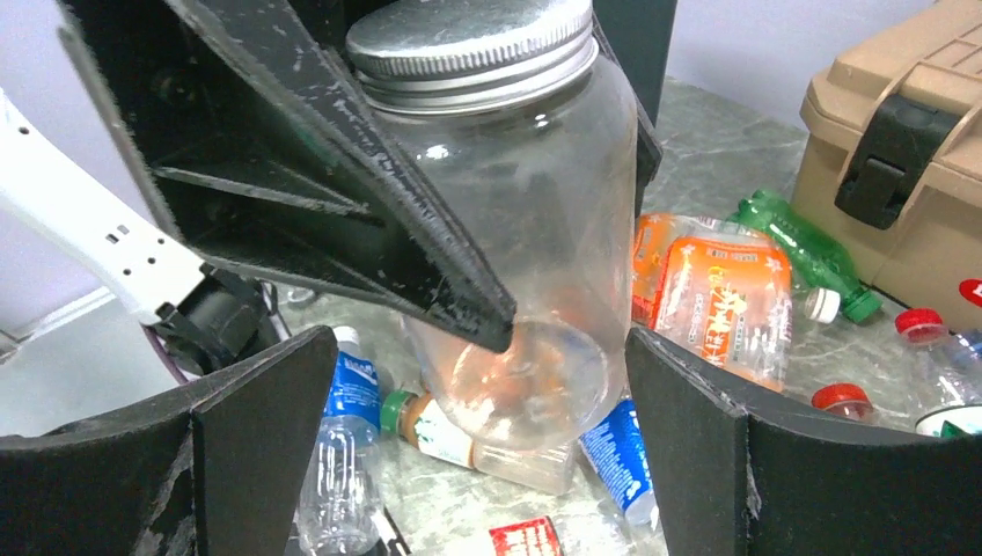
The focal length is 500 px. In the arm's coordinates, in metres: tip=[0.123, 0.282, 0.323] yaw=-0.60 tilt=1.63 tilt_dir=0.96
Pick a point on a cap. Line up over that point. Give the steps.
Cap: at (840, 393)
Spot straight below the gripper: (480, 338)
Offset right in the picture ≈ 0.237 m
Offset up in the picture ≈ 0.118 m (measured in the arm's xy plane; from this camera angle, the point appears below the landing spot)
Picture right, in the arm's axes = (cos(yaw), sin(yaw)) = (cos(-0.60), sin(-0.60)) = (0.825, -0.565)
Picture up, in the arm's axes = (-sin(yaw), cos(yaw)) = (0.565, 0.825)
Move = offset right × picture right + offset up × picture up = 0.237 × (0.825, -0.565) + 0.118 × (0.565, 0.825) = (0.262, -0.037) m
Goal = tip + move = (0.123, 0.282) + (0.262, -0.037) = (0.385, 0.245) m
Length of the move = √(0.262² + (-0.037)²) = 0.265 m
Lined up before moving (within 0.02 m)? 0.265 ≥ 0.02, so no
